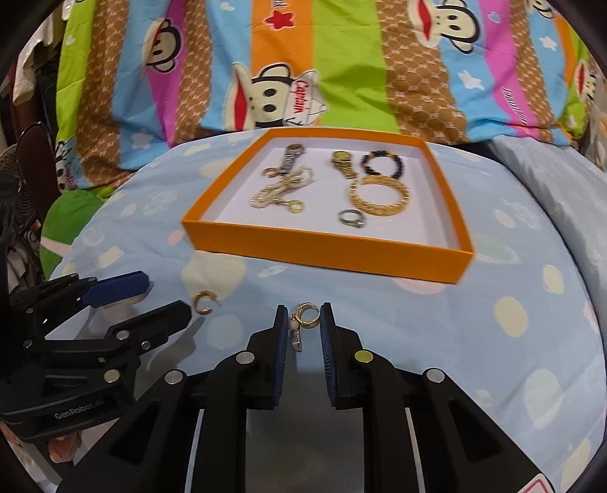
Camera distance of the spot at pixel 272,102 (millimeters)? The camera is 385 mm from the spot at pixel 272,102.
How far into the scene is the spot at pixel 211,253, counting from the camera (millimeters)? 178 mm.
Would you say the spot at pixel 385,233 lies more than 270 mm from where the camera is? No.
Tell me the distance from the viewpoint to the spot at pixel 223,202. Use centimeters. Depth: 21.0 cm.
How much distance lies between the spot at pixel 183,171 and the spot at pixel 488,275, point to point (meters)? ~0.374 m
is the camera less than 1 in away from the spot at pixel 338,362 No.
